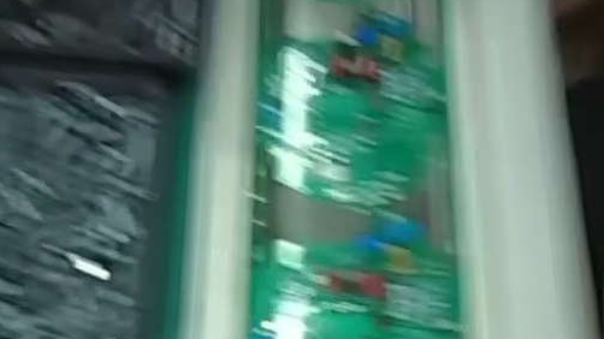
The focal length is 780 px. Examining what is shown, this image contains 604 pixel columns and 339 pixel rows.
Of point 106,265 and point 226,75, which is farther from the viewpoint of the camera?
point 226,75

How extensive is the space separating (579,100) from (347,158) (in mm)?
305

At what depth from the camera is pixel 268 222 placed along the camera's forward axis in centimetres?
35.0

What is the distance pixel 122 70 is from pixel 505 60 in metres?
0.188

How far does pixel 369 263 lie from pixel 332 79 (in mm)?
90

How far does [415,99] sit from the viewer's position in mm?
369

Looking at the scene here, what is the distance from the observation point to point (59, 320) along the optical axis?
0.988 ft

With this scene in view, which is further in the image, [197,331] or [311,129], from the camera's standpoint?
[311,129]

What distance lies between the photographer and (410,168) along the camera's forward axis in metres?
0.357

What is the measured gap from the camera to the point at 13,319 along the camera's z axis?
0.980 ft

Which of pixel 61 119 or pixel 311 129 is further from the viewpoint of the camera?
pixel 311 129

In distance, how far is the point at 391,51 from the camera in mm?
369

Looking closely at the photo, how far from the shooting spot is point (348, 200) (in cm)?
35.3

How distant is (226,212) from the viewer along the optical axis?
0.343 metres

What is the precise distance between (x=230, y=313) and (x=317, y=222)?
5.4 centimetres

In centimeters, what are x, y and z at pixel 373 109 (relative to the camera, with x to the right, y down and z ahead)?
(3.4, -2.8, 36.6)

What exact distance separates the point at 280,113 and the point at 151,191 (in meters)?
0.074

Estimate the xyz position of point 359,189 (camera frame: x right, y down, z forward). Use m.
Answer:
(0.026, 0.009, 0.354)

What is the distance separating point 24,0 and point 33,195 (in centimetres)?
8.9

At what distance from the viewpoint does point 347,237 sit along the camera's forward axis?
1.128 ft

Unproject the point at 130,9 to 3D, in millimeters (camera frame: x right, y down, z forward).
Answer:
(-77, -73, 355)
